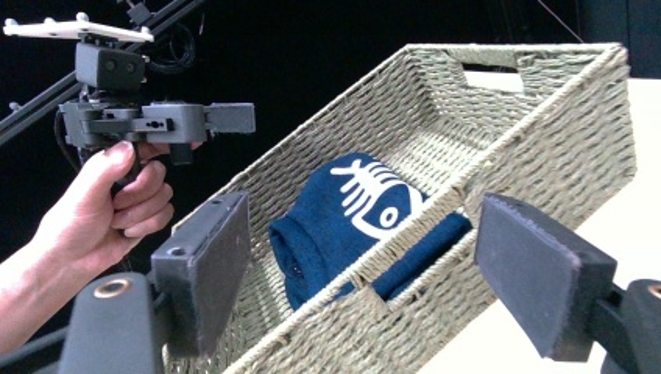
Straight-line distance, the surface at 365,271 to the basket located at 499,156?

They're about 113 mm apart.

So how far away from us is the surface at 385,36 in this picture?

Looks like 1117 mm.

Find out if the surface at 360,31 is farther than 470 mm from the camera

Yes.

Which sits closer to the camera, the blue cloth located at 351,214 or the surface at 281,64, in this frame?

The nearer one is the blue cloth located at 351,214.

